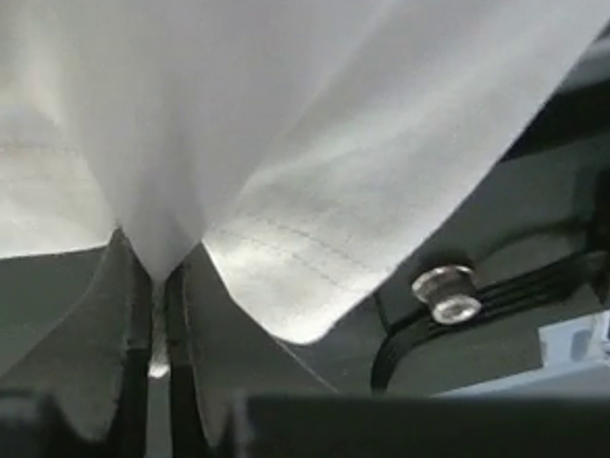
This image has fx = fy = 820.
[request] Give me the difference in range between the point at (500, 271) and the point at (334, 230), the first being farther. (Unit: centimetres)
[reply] Around 2.8 cm.
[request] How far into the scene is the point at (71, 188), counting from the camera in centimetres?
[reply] Around 13.5 cm.
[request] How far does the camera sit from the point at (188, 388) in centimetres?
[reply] Around 8.0 cm.
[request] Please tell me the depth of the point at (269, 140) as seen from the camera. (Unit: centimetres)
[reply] Around 13.8 cm.
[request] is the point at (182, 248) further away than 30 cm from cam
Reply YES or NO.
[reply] NO.
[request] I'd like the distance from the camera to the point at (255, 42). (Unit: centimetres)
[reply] Around 12.3 cm.
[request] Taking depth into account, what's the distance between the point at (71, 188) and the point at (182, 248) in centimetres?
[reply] Around 2.3 cm.
